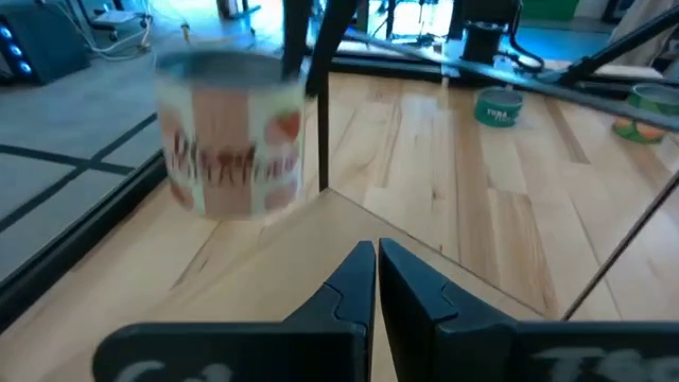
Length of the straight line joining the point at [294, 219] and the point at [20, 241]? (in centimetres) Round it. Best guess: 173 centimeters.
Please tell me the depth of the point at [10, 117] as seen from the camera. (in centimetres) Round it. Estimated at 224 centimeters.
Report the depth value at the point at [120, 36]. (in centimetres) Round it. Estimated at 325 centimeters.
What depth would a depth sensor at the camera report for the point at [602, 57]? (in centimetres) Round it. The point at [602, 57] sits about 54 centimeters away.
